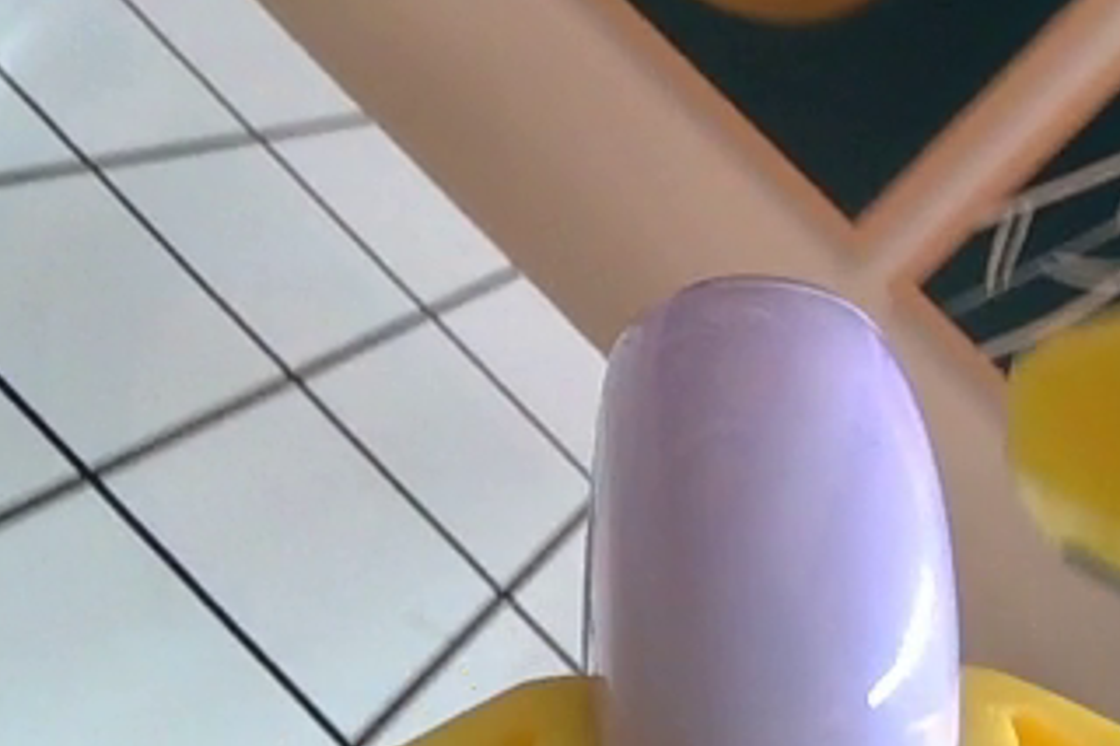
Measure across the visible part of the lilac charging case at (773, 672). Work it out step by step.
Actual size ≈ 1.9 cm
Opposite edges: (596, 672), (957, 672)
Size in the image = 957 - 596 = 361 px
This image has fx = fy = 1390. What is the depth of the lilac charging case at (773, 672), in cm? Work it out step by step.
Distance = focal length × actual size / size in the image = 1390 × 1.9 / 361 = 7.3 cm
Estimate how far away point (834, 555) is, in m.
0.07
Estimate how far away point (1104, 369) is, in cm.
18.7
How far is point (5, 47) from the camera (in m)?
0.48
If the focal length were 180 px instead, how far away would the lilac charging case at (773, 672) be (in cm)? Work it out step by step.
Distance = focal length × actual size / size in the image = 180 × 1.9 / 361 = 0.9 cm
